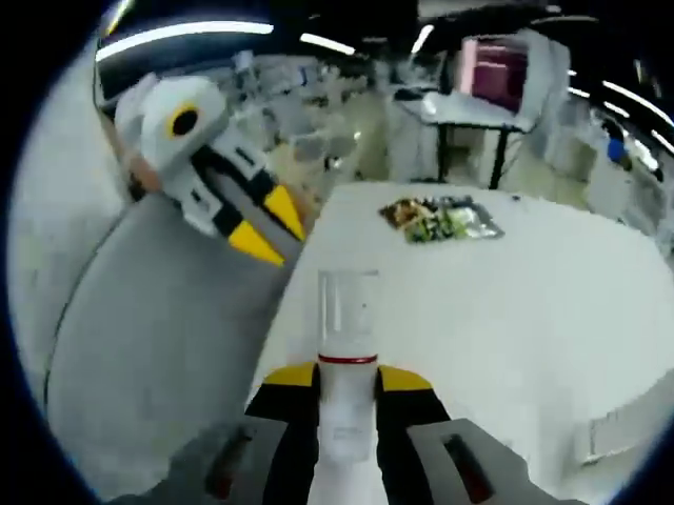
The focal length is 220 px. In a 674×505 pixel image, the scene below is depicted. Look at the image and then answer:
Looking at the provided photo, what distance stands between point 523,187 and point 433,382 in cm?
236.1

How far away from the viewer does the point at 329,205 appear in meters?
0.38

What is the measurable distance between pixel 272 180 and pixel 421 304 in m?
0.19

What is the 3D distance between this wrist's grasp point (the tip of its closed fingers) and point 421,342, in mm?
94

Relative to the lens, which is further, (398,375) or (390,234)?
(390,234)

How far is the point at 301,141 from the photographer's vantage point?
144.1cm

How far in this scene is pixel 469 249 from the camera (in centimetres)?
27.1

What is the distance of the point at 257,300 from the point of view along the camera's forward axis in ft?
0.89

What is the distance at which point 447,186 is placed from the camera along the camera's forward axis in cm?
38.6

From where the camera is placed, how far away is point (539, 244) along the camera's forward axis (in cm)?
25.8

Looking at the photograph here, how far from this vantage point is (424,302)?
22.9 centimetres

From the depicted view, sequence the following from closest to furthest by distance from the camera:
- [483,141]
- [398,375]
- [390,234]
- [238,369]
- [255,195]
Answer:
[398,375] → [255,195] → [238,369] → [390,234] → [483,141]

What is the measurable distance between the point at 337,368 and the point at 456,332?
155mm

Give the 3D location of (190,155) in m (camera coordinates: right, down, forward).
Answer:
(-0.135, -0.091, 0.135)

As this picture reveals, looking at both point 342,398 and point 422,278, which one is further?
point 422,278

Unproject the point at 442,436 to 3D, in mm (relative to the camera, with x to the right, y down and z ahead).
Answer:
(27, 50, 46)

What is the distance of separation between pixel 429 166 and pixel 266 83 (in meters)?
3.94

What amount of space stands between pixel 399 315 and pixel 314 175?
167.7 cm

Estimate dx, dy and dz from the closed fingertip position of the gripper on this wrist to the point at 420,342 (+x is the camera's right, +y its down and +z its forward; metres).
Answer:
(0.056, 0.021, 0.072)

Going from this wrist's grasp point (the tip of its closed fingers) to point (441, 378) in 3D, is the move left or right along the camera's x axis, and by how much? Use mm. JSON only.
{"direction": "right", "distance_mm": 71}

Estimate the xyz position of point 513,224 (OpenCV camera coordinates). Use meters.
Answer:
(0.270, -0.064, 0.296)

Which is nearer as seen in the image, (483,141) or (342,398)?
(342,398)

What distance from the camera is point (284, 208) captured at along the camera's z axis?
174 millimetres

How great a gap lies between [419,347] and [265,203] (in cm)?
18.8

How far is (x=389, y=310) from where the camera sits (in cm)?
22.9

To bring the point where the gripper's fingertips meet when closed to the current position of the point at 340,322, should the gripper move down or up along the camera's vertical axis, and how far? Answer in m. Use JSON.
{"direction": "up", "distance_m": 0.030}

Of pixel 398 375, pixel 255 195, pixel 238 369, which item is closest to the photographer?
pixel 398 375
